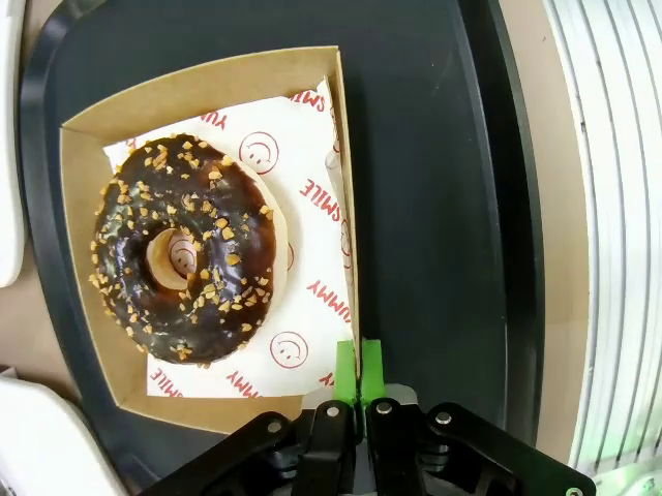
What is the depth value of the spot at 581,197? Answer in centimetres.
roughly 13.0 cm
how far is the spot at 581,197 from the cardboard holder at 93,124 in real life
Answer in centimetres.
roughly 21.4 cm
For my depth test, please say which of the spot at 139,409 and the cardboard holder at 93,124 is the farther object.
the spot at 139,409
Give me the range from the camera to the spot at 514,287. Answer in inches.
roughly 5.6 in
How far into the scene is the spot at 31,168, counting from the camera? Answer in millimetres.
roughly 177 mm
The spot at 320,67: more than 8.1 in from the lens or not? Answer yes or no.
no
